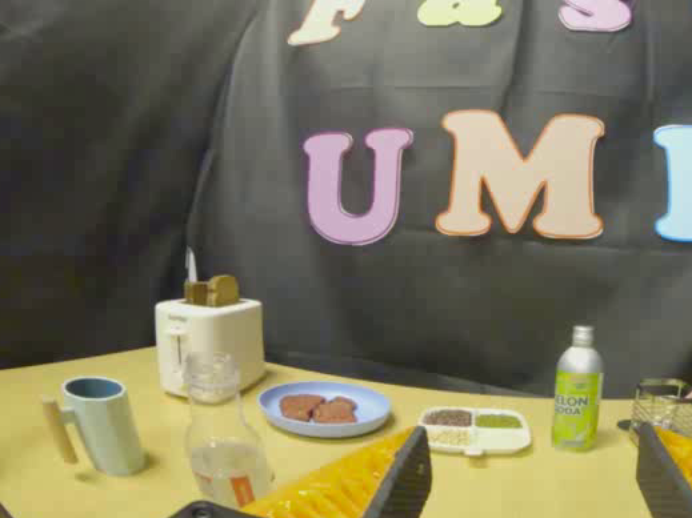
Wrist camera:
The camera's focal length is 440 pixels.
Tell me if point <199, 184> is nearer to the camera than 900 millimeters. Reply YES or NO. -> NO.
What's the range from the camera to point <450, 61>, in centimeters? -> 101.5 centimeters.
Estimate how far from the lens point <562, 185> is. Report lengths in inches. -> 32.8 inches.
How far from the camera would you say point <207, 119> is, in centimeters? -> 137.3 centimeters.
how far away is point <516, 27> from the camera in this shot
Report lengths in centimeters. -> 93.7 centimeters.
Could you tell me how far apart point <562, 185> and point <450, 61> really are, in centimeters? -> 49.6 centimeters.
